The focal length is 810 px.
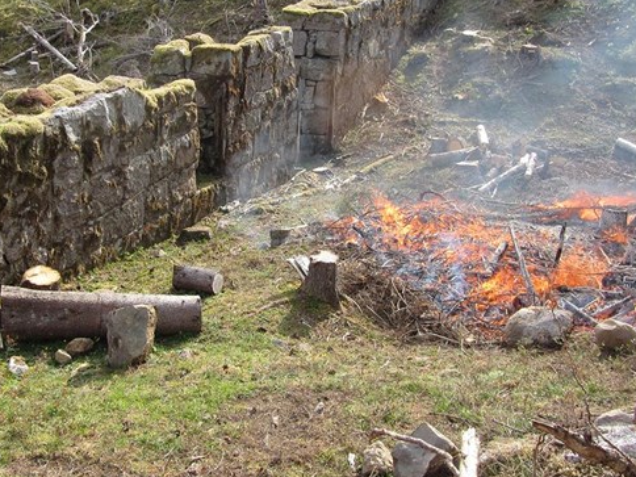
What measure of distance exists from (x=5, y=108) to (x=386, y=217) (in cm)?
519

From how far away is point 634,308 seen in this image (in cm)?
894

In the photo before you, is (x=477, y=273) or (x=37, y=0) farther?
(x=37, y=0)

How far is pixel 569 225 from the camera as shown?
1114 centimetres

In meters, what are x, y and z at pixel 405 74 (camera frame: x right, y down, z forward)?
(2.00, -3.79, 18.80)

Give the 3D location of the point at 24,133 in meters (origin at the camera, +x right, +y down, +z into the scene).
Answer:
(-3.08, -1.10, 8.25)

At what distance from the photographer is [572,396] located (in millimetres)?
6621

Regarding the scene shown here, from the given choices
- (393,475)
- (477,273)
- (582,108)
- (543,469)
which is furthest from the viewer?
(582,108)

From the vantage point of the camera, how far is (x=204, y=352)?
7.87m

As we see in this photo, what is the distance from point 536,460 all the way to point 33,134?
6.46 m

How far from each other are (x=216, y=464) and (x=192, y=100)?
669 centimetres

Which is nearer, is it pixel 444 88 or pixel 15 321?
pixel 15 321

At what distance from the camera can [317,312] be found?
8839 mm

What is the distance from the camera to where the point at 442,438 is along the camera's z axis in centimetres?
560

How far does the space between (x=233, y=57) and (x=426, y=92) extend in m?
6.95

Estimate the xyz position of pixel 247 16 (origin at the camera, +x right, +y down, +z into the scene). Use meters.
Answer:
(-1.94, -6.12, 22.05)

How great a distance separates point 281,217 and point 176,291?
3054mm

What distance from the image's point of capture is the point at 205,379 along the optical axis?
7091 millimetres

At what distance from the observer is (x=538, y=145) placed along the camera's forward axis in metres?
15.0

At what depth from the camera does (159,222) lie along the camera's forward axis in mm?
10949

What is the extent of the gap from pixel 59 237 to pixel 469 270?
473cm

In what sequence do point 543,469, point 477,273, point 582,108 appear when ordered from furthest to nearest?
point 582,108 > point 477,273 > point 543,469

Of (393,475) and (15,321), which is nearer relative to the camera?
(393,475)
